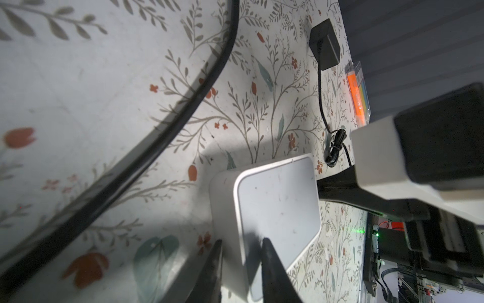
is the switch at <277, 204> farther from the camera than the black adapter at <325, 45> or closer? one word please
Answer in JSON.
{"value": "closer"}

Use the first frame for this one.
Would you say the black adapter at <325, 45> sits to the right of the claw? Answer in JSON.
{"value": true}

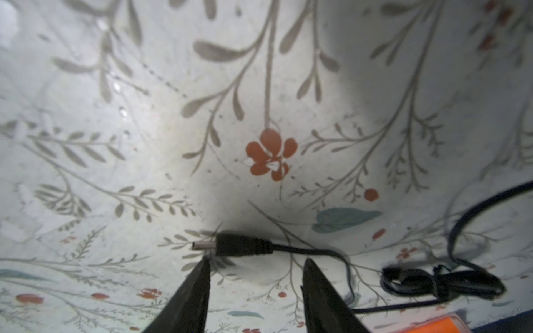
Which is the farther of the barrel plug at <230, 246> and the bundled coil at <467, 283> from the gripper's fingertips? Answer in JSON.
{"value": "bundled coil"}

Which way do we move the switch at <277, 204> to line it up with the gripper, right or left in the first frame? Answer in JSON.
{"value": "left"}

